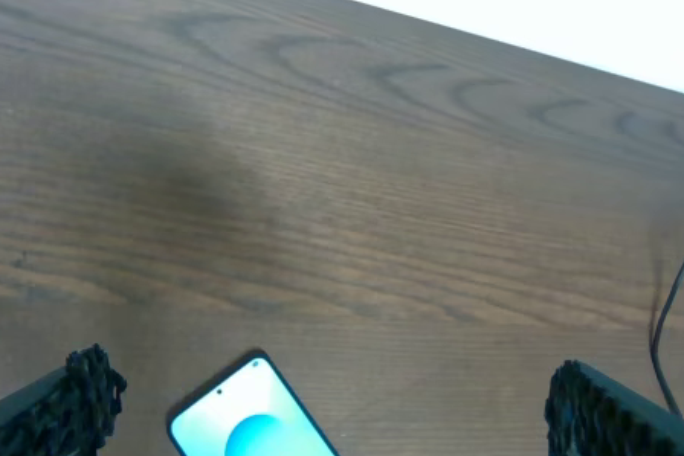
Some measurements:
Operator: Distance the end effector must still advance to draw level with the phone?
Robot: 0.140 meters
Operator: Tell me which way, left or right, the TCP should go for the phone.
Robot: Left
